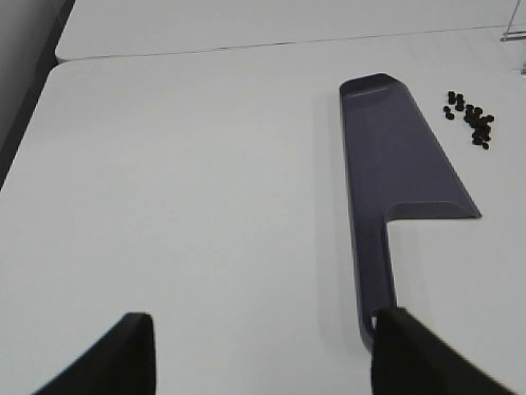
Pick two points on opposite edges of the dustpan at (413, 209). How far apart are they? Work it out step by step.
Actual size ≈ 10.9 cm
Opposite edges: (350, 215), (474, 204)
Size in pixels = √((474 - 350)² + (215 - 204)²) = 124 px
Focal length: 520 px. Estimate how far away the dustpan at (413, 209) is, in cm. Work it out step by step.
Depth = focal length · actual size / size in pixels = 520 · 10.9 / 124 = 45.7 cm
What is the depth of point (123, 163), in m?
0.517
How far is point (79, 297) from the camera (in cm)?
41.9
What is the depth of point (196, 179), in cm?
49.7
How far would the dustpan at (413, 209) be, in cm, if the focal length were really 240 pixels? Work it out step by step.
Depth = focal length · actual size / size in pixels = 240 · 10.9 / 124 = 21.1 cm
